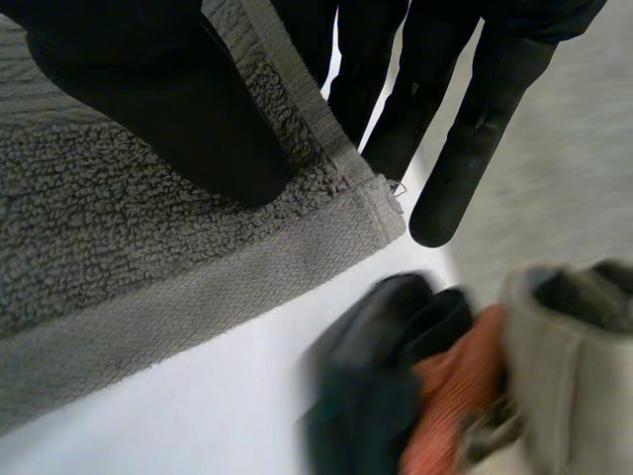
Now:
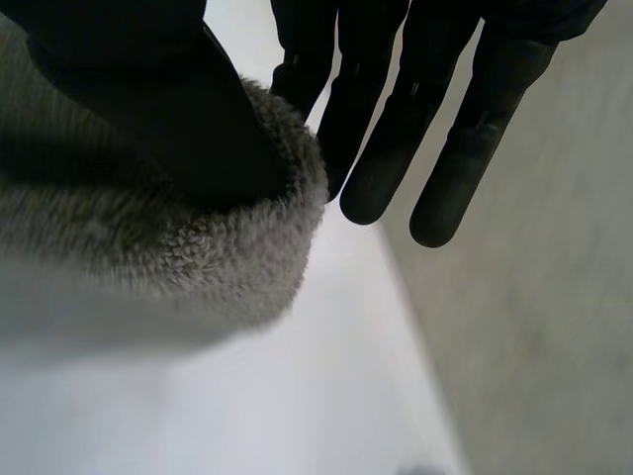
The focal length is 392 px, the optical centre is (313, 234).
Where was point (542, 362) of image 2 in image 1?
[556, 174]
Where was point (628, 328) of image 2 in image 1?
out of view
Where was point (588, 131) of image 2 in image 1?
out of view
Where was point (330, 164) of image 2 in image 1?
moved
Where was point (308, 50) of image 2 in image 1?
moved
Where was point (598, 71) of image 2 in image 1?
out of view
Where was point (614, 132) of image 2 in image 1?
out of view
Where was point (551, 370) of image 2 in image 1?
[564, 182]
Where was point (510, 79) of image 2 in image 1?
on the gripper
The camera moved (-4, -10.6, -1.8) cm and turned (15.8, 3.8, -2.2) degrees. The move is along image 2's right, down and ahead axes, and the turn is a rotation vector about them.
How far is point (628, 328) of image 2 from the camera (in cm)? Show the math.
Match in image 1: out of view, so can't triangulate
Estimated depth: about 51.0 cm
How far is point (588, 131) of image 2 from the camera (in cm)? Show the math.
Match in image 1: out of view, so can't triangulate
Estimated depth: about 52.9 cm
